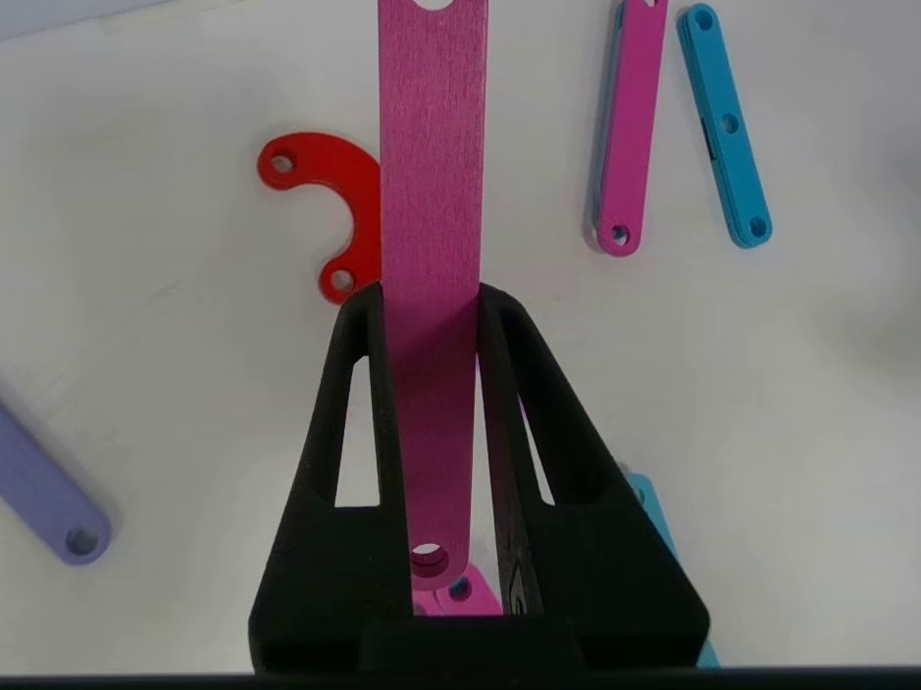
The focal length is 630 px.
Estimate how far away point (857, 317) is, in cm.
31.3
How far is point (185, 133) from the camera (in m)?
0.24
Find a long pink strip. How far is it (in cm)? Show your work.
Location: (434, 181)
Opposite edges: (383, 301), (477, 299)
Span in the image = sqrt((477 - 383)^2 + (301 - 299)^2) = 94 px
Actual span ≈ 1.8 cm
Depth = focal length * actual span / span in the image = 630 * 1.8 / 94 = 12.1 cm
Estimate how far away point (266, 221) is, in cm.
24.4
